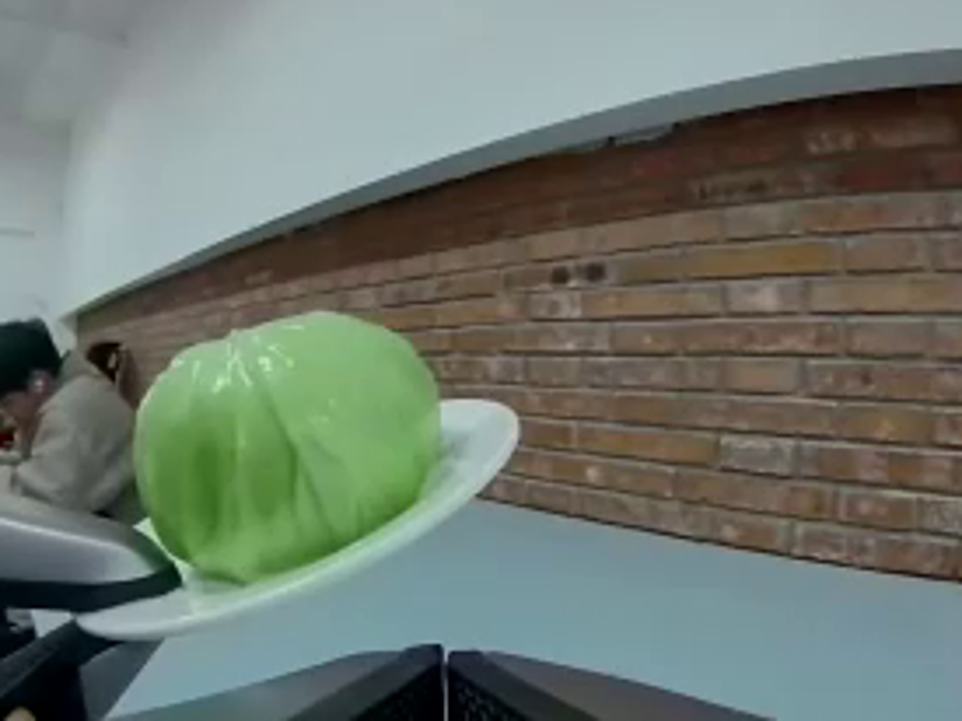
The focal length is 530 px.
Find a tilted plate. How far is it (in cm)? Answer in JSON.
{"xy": [449, 449], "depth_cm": 14.0}
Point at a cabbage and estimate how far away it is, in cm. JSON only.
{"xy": [281, 442], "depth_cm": 10.6}
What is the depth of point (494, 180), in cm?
101.6
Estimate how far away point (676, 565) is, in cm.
67.8
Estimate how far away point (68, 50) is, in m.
2.56
